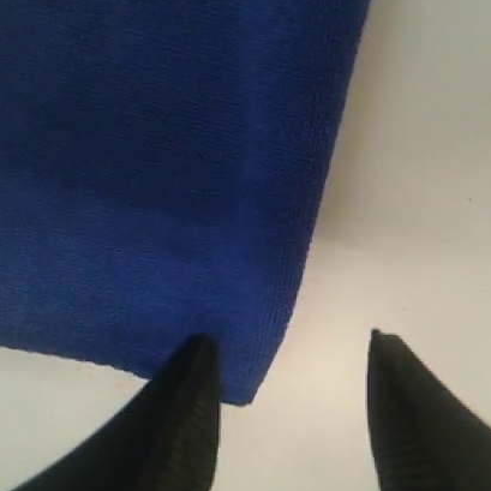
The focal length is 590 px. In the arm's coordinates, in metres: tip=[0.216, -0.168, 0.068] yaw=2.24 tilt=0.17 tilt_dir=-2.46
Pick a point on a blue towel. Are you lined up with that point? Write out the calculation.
Blue towel: at (120, 123)
Going straight down, the gripper lands at: (290, 304)
Error right in the picture ≈ -0.045 m
Error up in the picture ≈ 0.050 m
Picture right, in the arm's axes = (cos(yaw), sin(yaw)) = (cos(2.24), sin(2.24)) = (-0.620, 0.784)
Picture up, in the arm's axes = (-sin(yaw), cos(yaw)) = (-0.784, -0.620)
Move = error right × picture right + error up × picture up = -0.045 × (-0.620, 0.784) + 0.050 × (-0.784, -0.620) = (-0.011, -0.066) m
New position = tip + move = (0.216, -0.168) + (-0.011, -0.066) = (0.205, -0.234) m
Length of the move = √((-0.011)² + (-0.066)²) = 0.067 m
Lined up (within 0.02 m)? 0.067 ≥ 0.02, so no
